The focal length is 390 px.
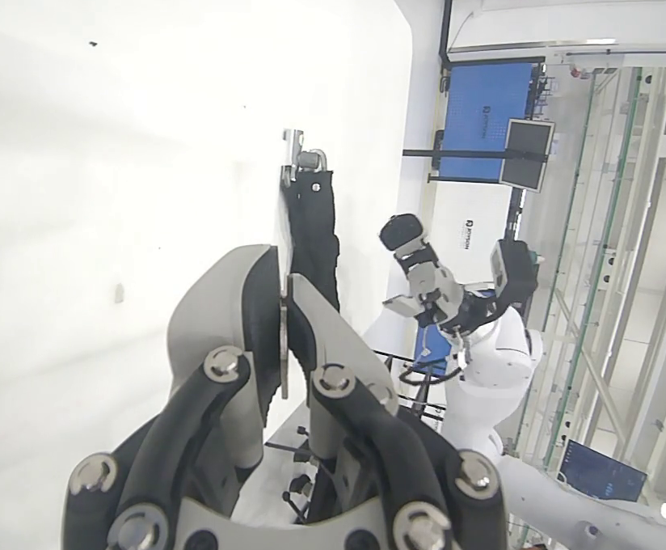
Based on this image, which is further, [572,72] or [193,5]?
[572,72]

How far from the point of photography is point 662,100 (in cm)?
381.0

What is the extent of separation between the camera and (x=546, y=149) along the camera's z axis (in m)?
2.541

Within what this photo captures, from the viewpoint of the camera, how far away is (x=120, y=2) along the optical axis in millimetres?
192

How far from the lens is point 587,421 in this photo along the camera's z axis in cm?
478.4

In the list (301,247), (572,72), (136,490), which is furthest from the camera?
(572,72)

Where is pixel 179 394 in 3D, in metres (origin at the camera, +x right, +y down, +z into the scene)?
(-0.033, 0.026, 0.081)

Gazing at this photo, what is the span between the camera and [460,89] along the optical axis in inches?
154.17

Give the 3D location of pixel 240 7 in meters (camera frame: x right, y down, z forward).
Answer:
(-0.071, -0.210, 0.288)

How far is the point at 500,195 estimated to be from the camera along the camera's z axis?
406.5cm

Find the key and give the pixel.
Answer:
(284, 353)

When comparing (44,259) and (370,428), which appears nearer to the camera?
(370,428)

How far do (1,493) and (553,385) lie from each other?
5570 millimetres

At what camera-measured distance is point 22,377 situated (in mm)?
161

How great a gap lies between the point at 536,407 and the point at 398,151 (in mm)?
5087

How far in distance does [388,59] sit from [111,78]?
56.6 cm

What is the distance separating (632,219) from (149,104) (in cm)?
506.3

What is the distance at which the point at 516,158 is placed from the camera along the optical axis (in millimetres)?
2668
